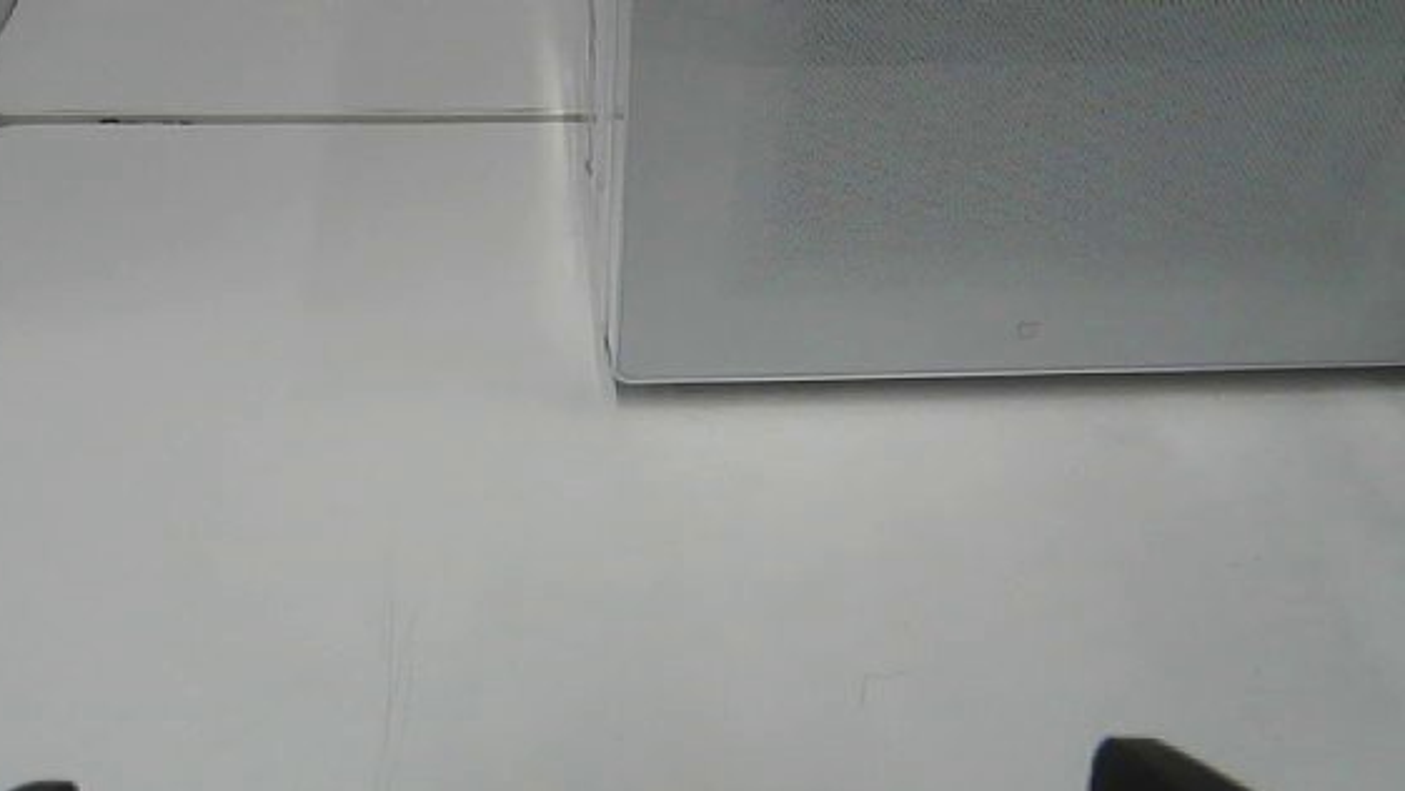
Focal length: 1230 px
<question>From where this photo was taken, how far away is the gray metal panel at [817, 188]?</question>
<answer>About 476 mm.</answer>
